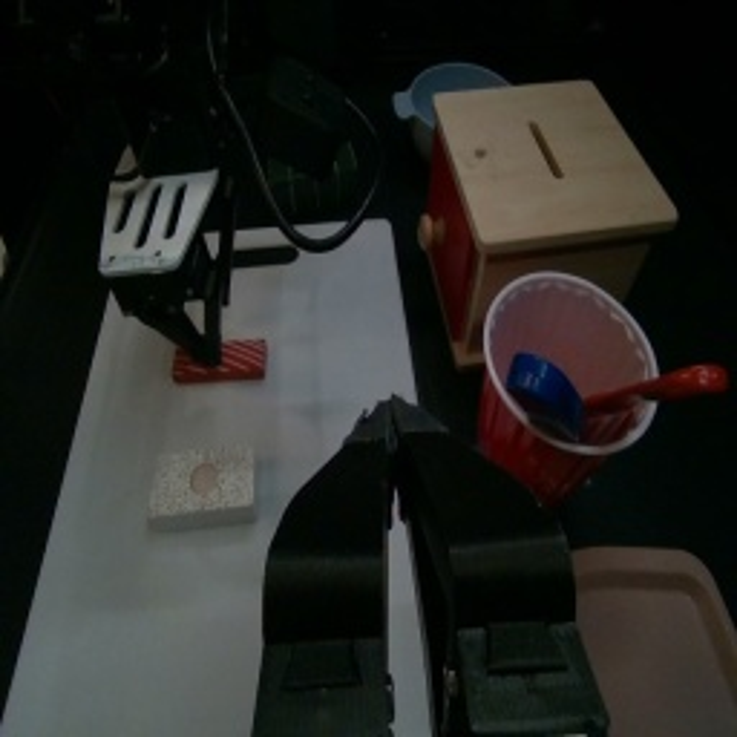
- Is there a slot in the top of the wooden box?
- Yes, the top of the wooden box has a narrow slot in it.
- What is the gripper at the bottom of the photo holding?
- Nothing, it's empty.
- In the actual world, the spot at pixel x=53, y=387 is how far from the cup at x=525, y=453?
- 37.8 centimeters
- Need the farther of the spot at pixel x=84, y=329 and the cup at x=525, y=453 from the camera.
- the spot at pixel x=84, y=329
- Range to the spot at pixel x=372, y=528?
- 8.0 centimeters
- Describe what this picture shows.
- A dark gripper reaches over a dim table with a white board, a red striped block, a pale speckled block, a wooden box with a slot in its top and a red cup holding utensils, while another robot arm is at the upper left.
